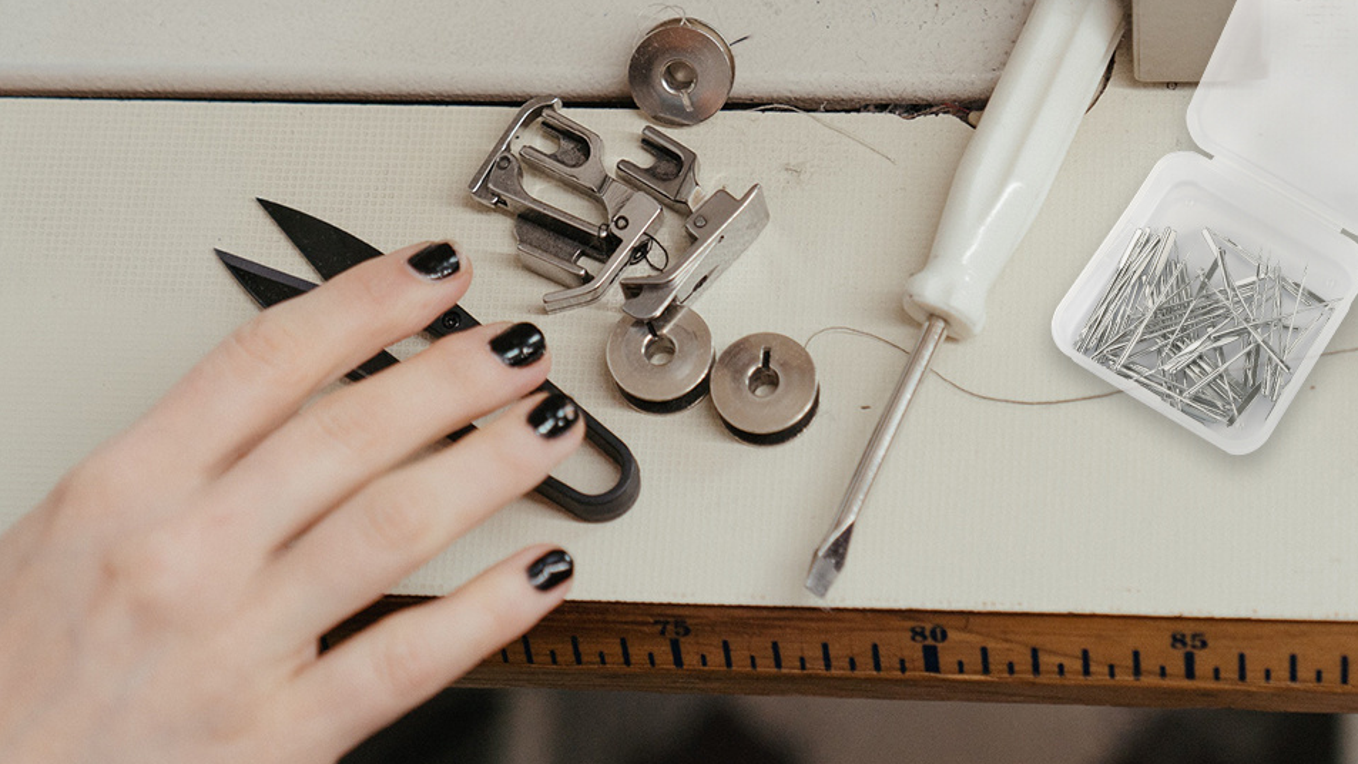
In the real world, how wide is the metal bobbin at 764,388?
A) 10 mm B) 21 mm
-> B)
Tell me the distance from the viewpoint to the metal bobbin at 764,388.
A) 539 mm B) 340 mm C) 1349 mm D) 852 mm
-> A)
check: width of the scissors at 449,321 < 10 mm?
A) No B) Yes
-> A)
How far would I have to move to get from the scissors at 449,321 to the metal bobbin at 764,388 in a straight line?
A) 129 mm B) 534 mm C) 263 mm D) 64 mm
-> D)
